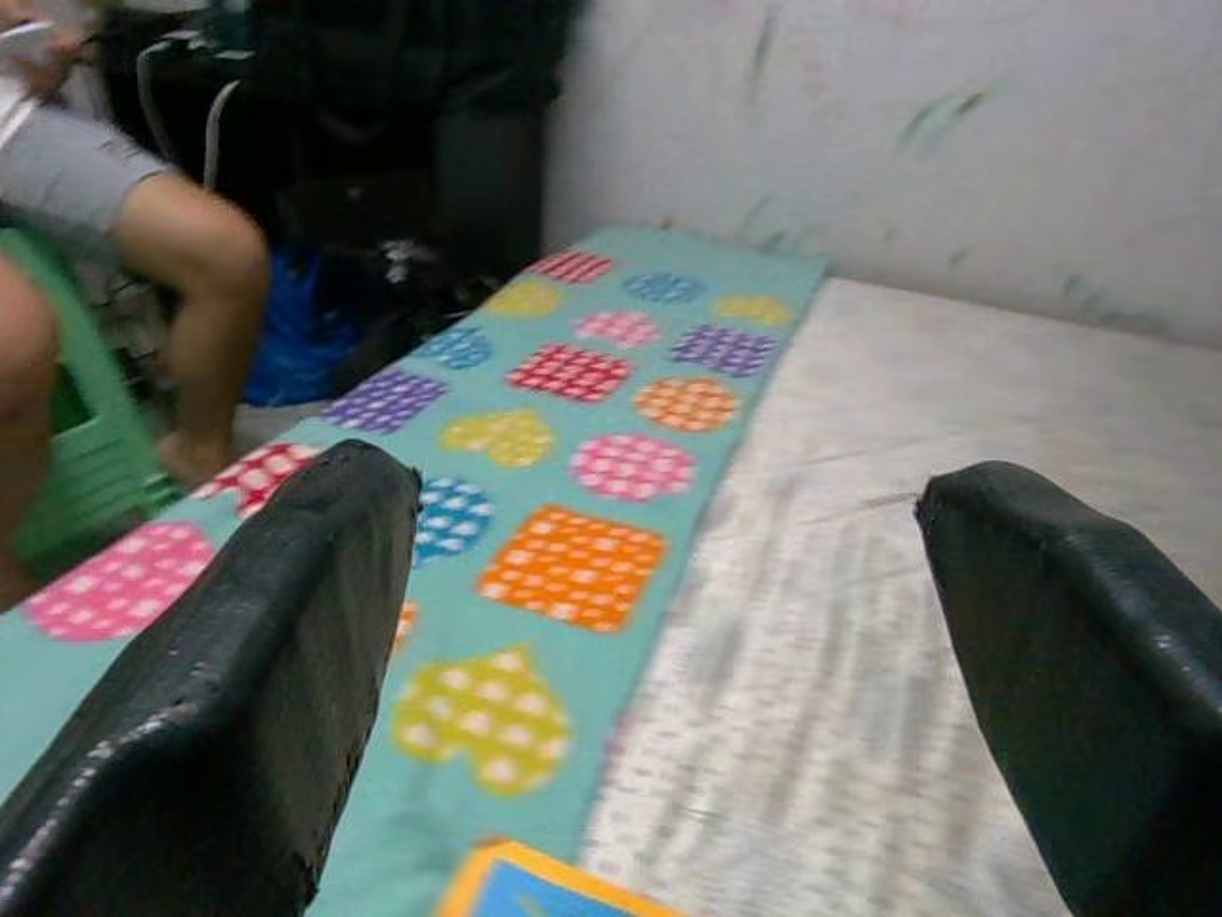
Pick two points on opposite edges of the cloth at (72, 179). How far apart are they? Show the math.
Physical size ≈ 15.0 cm
Endpoints: (42, 230), (105, 125)
Size in pixels = √((105 − 42)² + (230 − 125)²) = 122 px
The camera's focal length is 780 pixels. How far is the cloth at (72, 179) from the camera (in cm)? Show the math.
Depth = focal length × physical size / size in pixels = 780 × 15.0 / 122 = 95.9 cm
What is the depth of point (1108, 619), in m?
0.07
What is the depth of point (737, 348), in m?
1.06
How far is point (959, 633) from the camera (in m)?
0.10
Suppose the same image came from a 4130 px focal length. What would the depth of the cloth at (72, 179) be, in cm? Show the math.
Depth = focal length × physical size / size in pixels = 4130 × 15.0 / 122 = 507.8 cm
